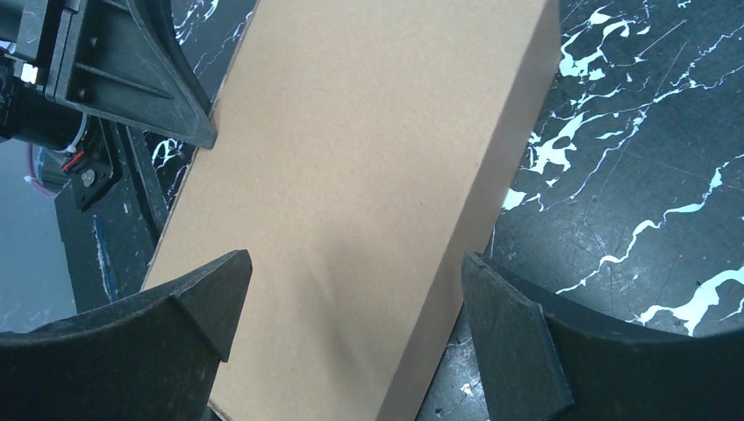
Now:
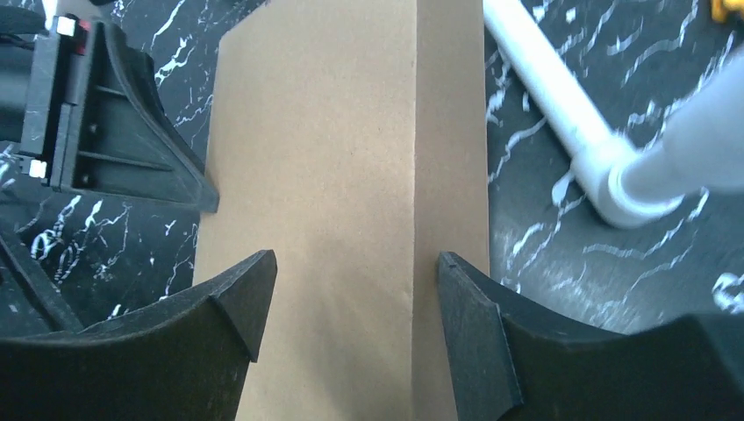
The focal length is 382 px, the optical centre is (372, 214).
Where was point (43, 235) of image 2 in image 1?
[165, 142]
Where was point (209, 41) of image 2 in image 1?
out of view
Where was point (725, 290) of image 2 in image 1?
out of view
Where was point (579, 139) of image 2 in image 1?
out of view
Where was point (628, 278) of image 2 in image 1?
out of view
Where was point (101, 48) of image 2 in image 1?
moved
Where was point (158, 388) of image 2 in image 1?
on the gripper
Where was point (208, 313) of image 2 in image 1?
on the gripper
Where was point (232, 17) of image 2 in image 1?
out of view
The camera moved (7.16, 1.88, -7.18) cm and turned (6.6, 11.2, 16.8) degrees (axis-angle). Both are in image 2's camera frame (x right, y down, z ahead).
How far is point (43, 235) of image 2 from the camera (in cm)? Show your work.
Same point in image 1: (165, 142)
Lens distortion: small
With the camera's turn undone = (165, 142) rotated by (-6.6, -11.2, -16.8) degrees = (50, 262)
Disparity in y = 262 - 235 = 27 px
Pixels from centre = 262 - 214 = 48 px
Depth = (focal length * move down - pixels from centre * move ahead) / disparity = (382 * 1.88 - 48 * (-7.18)) / 27 = (718.16 - (-344.64)) / 27 = 1062.8 / 27 = 39.4 cm
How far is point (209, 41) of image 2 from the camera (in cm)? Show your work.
Same point in image 1: out of view, so can't triangulate
Depth: about 36.8 cm
